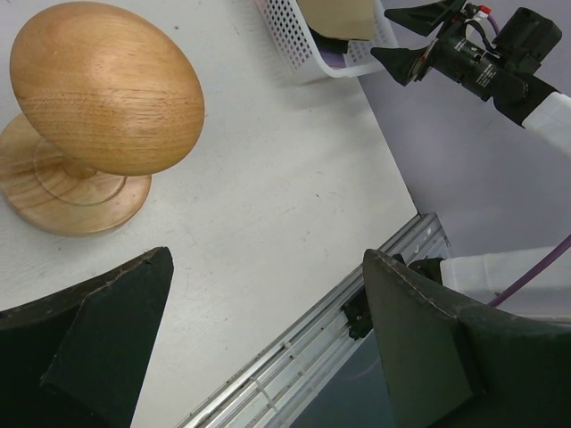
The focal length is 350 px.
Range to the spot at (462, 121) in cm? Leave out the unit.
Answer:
71.6
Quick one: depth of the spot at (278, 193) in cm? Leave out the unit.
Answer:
57.7
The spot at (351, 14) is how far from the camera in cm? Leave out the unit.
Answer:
59.2
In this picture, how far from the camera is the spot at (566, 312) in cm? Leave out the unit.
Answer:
71.5
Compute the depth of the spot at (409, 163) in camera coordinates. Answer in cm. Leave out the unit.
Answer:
83.0
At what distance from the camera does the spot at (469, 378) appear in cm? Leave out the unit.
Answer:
6.6
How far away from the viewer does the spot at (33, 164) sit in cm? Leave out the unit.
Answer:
35.8
